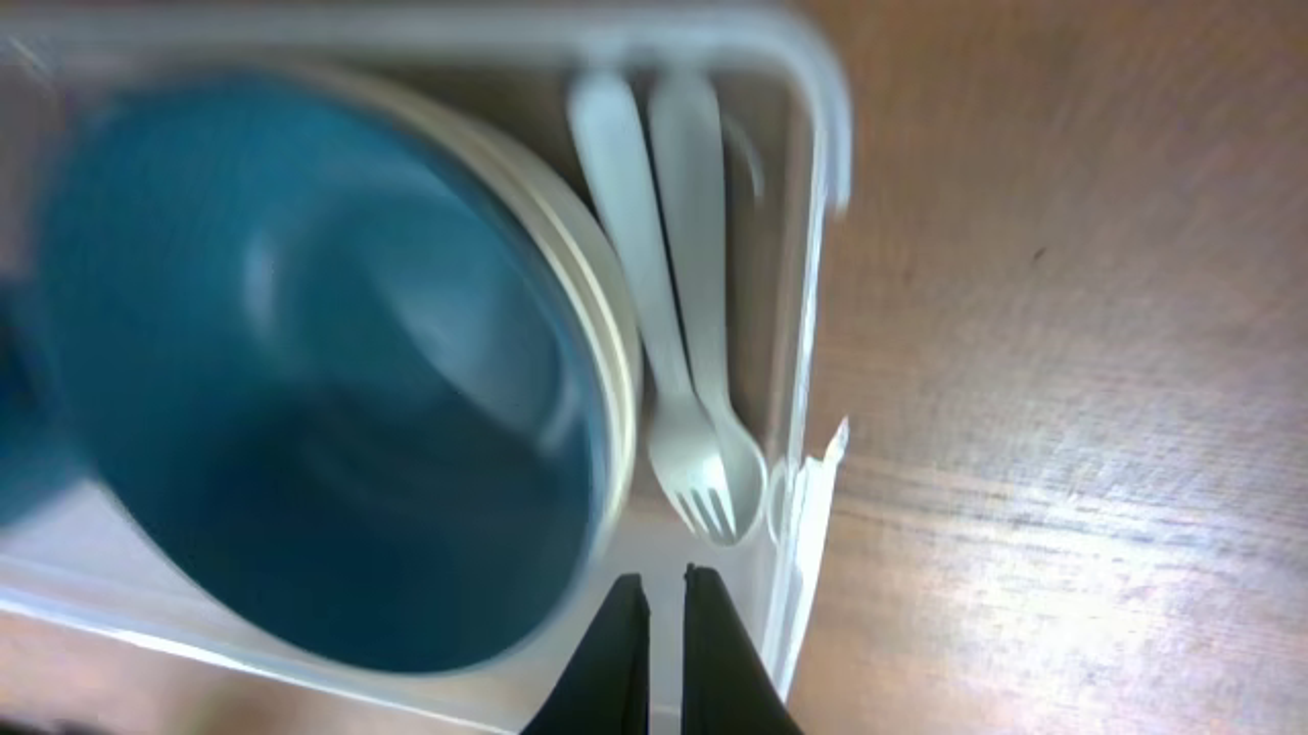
If the photo were flipped vertically, which side would the bowl at (x=330, y=378) be on, left or right?
left
In a right-to-left scan of the image, is the bowl at (x=330, y=378) met before or after the midpoint?
after
